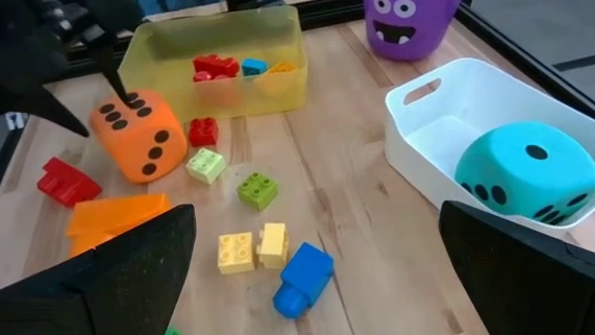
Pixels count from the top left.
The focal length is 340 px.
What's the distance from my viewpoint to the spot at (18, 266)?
Roughly 34.3 cm
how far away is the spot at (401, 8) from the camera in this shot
Roughly 44.5 cm
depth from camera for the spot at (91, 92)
Roughly 53.5 cm
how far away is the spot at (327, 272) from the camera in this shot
Roughly 29.2 cm
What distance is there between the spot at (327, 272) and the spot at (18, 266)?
Roughly 31.6 cm
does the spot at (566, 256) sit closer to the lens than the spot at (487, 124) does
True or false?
True
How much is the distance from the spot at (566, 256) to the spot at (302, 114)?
Roughly 40.9 cm
